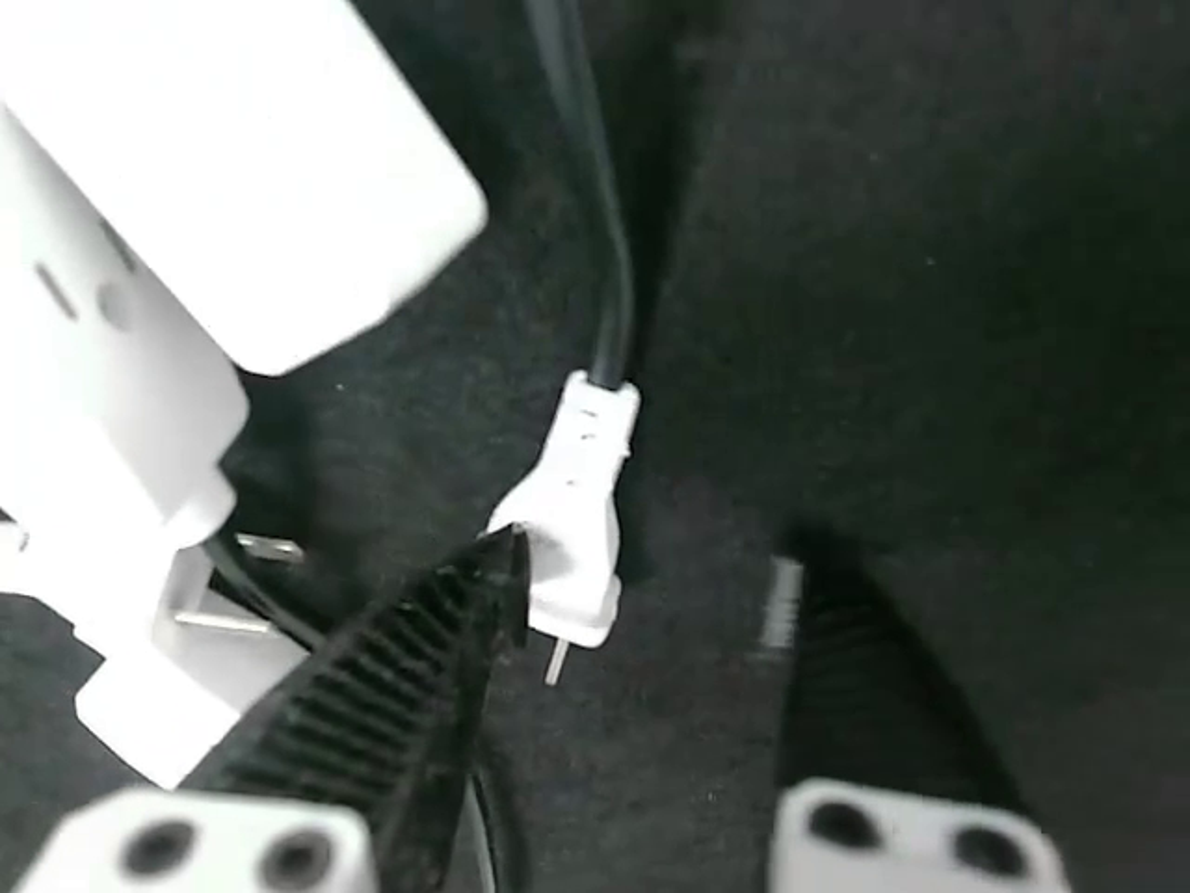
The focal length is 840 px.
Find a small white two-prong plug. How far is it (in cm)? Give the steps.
Pixel: (573, 531)
Endpoints: (491, 520), (617, 532)
Size in pixels = √((617 - 491)² + (532 - 520)²) = 127 px
True size ≈ 1.8 cm
Depth = focal length · true size / size in pixels = 840 · 1.8 / 127 = 11.9 cm
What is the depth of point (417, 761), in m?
0.086
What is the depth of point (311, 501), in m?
0.125
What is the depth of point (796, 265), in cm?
9.6
